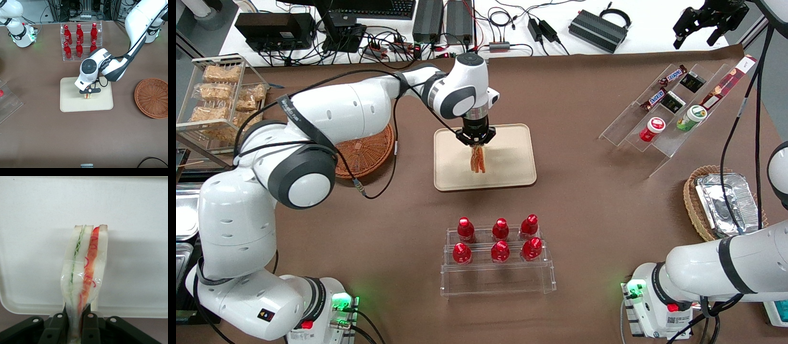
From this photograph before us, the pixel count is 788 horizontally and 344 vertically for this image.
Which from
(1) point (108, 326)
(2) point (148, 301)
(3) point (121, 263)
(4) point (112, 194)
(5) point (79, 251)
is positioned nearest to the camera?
(1) point (108, 326)

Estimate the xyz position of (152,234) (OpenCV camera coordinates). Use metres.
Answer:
(0.123, -0.046, 0.239)

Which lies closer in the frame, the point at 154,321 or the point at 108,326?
the point at 108,326

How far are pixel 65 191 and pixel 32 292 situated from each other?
205 millimetres

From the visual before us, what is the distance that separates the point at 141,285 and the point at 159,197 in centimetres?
16.4

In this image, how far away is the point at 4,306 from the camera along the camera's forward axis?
28.9cm

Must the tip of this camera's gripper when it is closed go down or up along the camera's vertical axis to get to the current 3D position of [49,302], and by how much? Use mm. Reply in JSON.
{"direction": "down", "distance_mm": 37}

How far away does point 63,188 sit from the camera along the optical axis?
0.729 ft

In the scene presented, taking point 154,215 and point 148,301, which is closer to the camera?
point 154,215

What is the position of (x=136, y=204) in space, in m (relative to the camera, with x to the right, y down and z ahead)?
(0.088, -0.093, 0.225)

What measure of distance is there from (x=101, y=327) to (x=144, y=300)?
8.30 inches

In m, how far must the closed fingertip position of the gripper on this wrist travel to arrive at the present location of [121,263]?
0.132

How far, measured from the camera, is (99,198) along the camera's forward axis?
0.225m

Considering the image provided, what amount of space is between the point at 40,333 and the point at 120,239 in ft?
0.638

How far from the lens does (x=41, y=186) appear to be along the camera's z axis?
0.223 meters

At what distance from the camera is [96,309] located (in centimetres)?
13.3

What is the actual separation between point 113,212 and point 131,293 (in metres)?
0.165

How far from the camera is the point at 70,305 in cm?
12.7

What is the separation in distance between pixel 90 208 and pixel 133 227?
83mm

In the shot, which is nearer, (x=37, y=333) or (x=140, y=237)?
(x=37, y=333)

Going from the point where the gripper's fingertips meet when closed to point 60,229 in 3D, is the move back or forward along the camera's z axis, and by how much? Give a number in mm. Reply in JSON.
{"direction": "forward", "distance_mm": 80}

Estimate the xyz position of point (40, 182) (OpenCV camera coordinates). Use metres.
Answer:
(-0.070, -0.124, 0.221)

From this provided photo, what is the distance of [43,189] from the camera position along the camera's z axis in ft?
0.735

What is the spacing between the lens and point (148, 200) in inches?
8.75

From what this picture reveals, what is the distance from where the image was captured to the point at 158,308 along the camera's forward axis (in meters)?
0.287

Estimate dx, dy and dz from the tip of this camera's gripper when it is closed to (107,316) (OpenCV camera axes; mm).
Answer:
(58, 72, 134)

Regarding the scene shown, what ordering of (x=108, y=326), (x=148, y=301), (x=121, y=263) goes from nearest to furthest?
(x=108, y=326) → (x=121, y=263) → (x=148, y=301)
